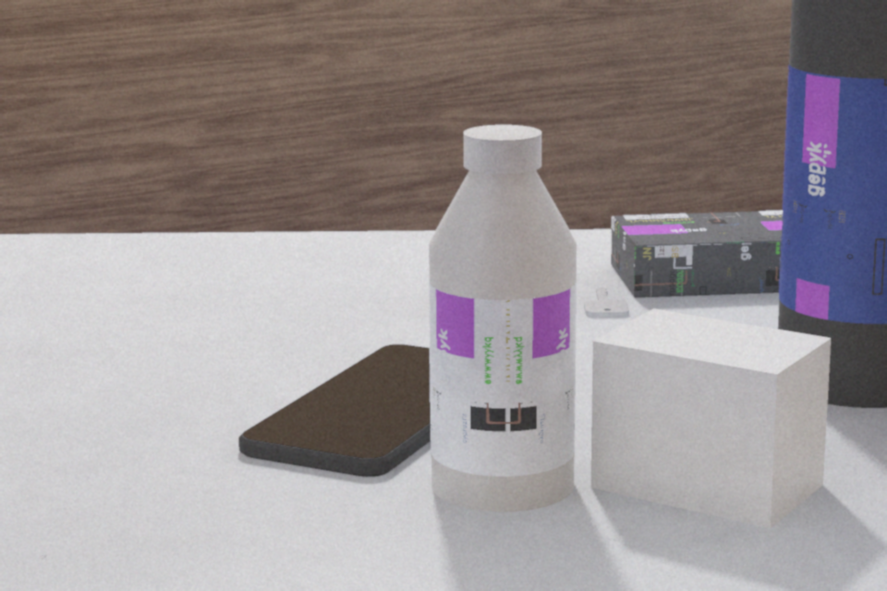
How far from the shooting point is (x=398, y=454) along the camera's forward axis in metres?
0.76

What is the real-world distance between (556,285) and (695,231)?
33.9 centimetres

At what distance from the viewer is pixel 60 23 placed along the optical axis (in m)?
2.98

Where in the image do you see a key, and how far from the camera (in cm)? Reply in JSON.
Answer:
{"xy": [605, 306], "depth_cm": 97.9}

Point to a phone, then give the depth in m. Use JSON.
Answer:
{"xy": [353, 417], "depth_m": 0.799}

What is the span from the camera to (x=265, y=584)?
0.66 meters

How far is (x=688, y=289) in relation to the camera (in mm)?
1005

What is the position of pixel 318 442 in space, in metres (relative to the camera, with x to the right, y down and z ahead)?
(-0.053, 0.062, 0.770)

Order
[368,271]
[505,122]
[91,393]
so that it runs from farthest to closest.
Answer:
[505,122] → [368,271] → [91,393]

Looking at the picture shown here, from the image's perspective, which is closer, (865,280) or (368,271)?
(865,280)

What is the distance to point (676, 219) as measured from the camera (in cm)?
105.1

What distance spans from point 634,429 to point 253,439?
16.4cm

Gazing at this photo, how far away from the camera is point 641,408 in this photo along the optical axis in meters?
0.72

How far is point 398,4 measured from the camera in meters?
3.27

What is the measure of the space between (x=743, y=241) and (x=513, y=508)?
1.097 feet

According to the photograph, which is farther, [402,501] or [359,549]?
[402,501]

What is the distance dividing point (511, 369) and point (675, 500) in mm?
86

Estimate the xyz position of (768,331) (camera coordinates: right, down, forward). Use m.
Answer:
(0.130, 0.014, 0.735)

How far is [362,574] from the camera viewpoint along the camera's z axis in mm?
663
